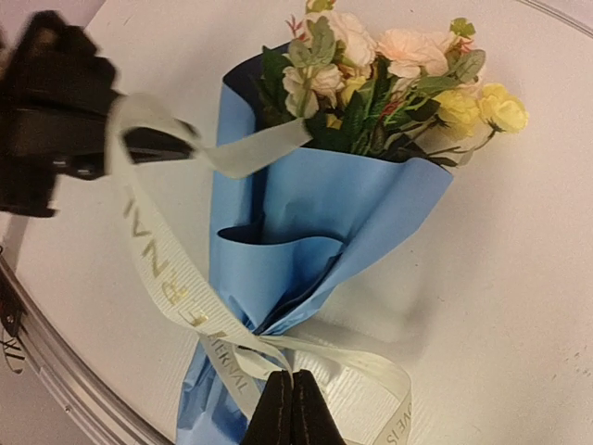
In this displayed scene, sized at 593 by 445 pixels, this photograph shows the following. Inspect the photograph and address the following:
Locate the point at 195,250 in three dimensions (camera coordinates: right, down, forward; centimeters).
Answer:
(-10.1, 3.0, 33.3)

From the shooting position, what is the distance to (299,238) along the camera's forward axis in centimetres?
24.7

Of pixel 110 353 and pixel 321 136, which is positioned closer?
pixel 321 136

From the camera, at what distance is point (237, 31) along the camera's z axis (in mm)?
376

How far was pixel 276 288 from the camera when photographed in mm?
226

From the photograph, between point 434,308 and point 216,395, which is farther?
point 434,308

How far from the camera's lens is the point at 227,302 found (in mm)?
227

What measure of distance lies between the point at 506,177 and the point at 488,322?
0.140 m

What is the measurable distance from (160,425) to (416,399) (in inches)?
11.47

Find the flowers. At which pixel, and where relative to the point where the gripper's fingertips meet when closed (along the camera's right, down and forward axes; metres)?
(390, 65), offset (0.084, -0.186, 0.149)

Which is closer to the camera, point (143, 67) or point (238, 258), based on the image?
point (238, 258)

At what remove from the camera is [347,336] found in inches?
10.97

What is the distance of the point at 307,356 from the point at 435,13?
0.420m

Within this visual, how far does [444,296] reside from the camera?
262 millimetres

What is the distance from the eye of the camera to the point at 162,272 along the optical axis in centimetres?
11.0

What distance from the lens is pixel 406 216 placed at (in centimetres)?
21.4

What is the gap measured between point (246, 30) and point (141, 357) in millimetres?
438

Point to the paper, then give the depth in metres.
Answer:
(307, 204), 0.242 metres

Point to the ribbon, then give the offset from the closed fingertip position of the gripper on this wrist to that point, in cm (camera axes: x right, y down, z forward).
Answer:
(167, 278), offset (-4.7, -3.1, 1.6)

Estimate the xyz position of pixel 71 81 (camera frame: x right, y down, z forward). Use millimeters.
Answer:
(-89, -58, 101)
